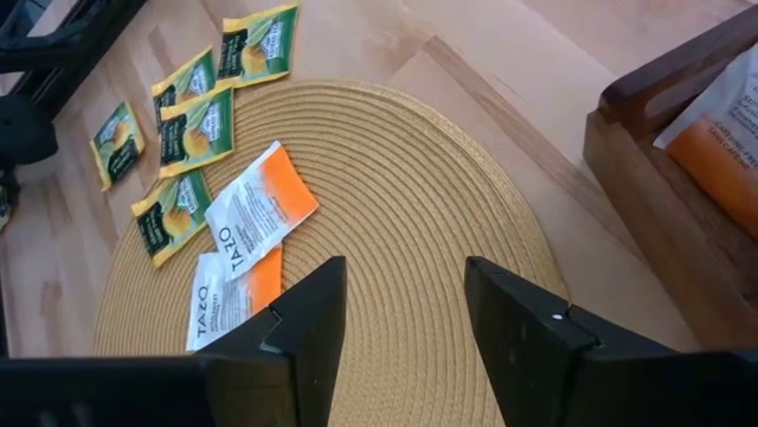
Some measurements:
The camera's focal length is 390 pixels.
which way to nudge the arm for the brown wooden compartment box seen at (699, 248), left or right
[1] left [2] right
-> 2
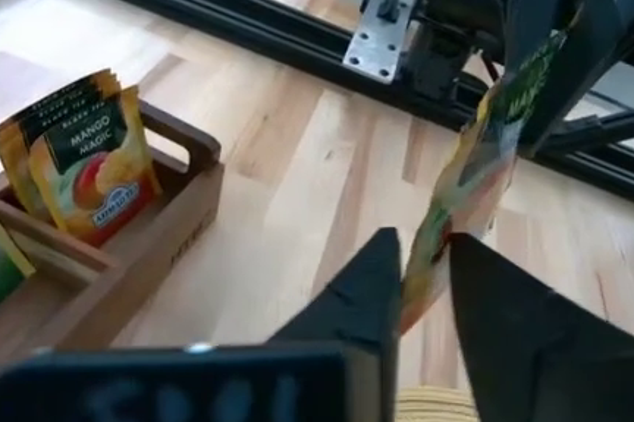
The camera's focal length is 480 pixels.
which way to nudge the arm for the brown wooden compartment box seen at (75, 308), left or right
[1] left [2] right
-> 1
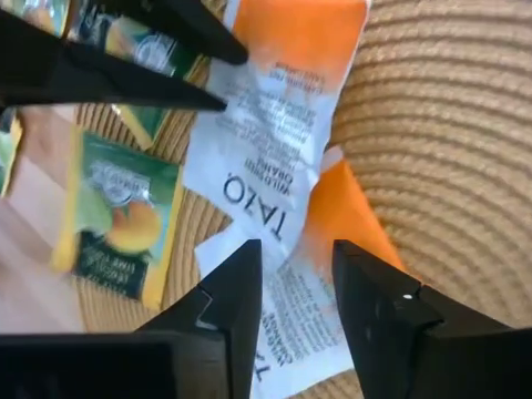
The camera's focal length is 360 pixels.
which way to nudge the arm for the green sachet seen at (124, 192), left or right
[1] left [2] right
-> 1
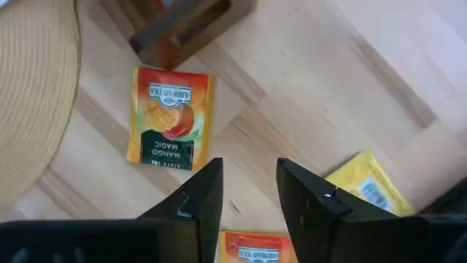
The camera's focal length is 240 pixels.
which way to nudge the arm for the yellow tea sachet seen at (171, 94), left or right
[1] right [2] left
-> 2
